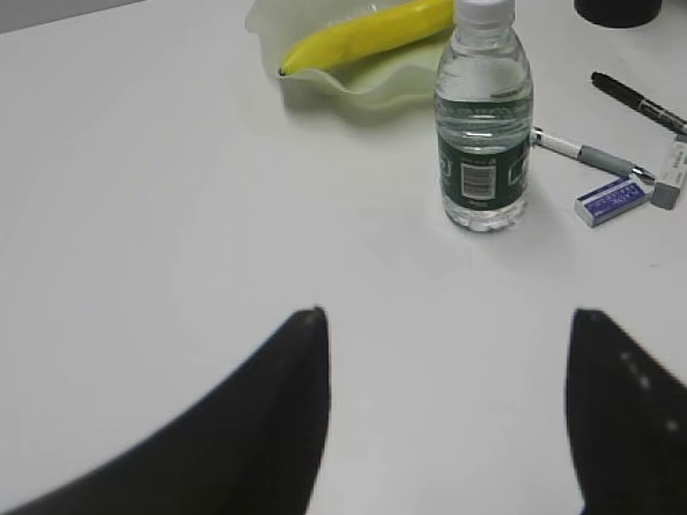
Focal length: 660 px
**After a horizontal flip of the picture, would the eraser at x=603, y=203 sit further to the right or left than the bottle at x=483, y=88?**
left

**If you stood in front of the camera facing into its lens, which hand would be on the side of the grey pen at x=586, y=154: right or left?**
left

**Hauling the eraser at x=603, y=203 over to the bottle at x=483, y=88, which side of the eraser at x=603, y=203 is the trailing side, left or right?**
right

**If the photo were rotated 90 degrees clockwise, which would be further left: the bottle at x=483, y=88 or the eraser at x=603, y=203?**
the eraser

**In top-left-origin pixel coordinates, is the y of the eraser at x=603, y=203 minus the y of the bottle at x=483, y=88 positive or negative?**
positive

